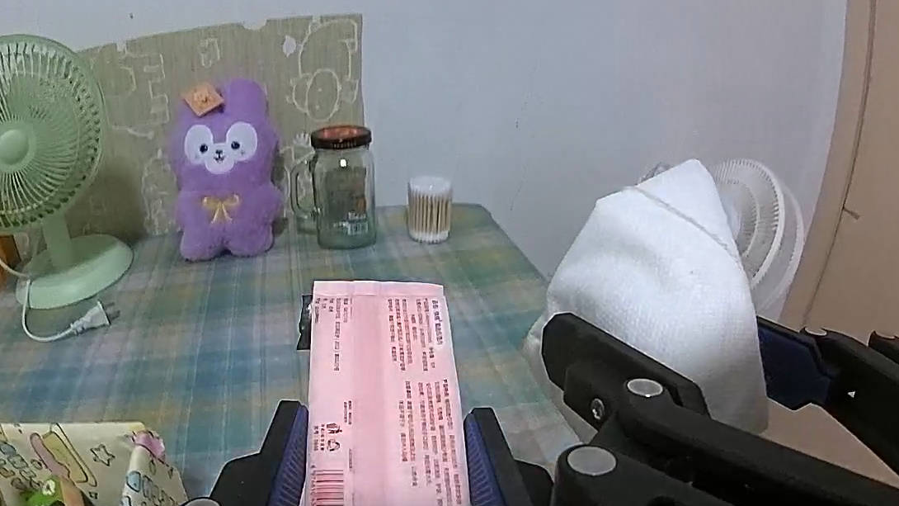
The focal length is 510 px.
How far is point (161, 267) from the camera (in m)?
0.598
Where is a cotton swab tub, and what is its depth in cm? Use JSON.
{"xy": [430, 209], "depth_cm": 61.5}
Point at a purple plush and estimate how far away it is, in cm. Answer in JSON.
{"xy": [224, 184], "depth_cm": 57.2}
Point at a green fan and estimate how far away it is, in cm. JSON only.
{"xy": [18, 155], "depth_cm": 39.6}
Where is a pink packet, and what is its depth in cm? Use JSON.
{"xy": [387, 436], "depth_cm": 11.7}
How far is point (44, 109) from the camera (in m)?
0.404
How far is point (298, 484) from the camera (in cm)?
10.3
